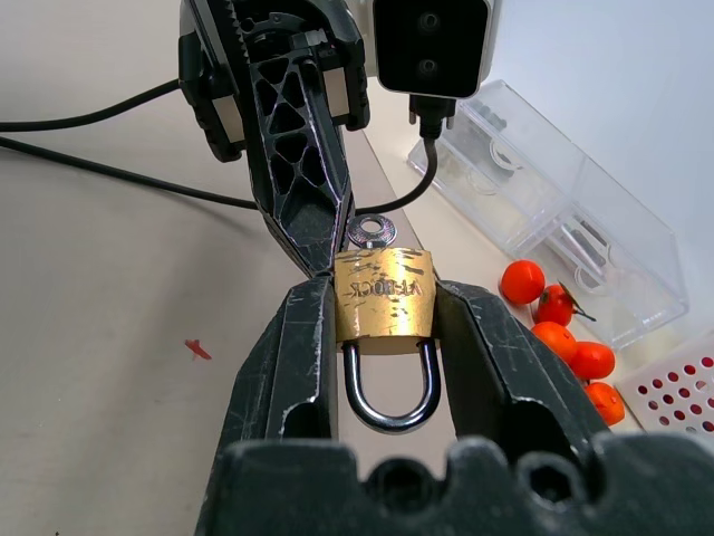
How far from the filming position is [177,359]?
0.731 feet

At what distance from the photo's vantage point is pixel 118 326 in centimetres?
21.7

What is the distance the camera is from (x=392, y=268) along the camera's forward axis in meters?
0.102

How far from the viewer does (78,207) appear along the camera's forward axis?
0.800 feet

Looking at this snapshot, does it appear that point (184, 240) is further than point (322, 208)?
Yes

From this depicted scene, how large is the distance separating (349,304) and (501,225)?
15.77 inches

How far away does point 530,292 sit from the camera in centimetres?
40.5

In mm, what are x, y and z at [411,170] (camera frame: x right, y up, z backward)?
(64, 104, -481)

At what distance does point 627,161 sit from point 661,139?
0.045 metres

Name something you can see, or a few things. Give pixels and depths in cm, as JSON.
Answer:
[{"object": "padlock", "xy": [385, 297], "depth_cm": 9.9}, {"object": "key", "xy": [370, 231], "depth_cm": 11.6}]

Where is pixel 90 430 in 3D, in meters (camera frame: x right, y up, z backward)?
(-0.111, -0.070, -0.184)

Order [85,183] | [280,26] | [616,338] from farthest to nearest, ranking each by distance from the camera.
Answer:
[616,338] > [85,183] > [280,26]

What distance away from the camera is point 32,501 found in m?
0.161

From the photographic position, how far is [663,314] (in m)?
0.422

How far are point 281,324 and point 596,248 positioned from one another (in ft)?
1.419

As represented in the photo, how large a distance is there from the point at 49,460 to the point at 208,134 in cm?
14.2

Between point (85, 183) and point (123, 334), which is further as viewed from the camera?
point (85, 183)

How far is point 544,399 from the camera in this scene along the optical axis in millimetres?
63
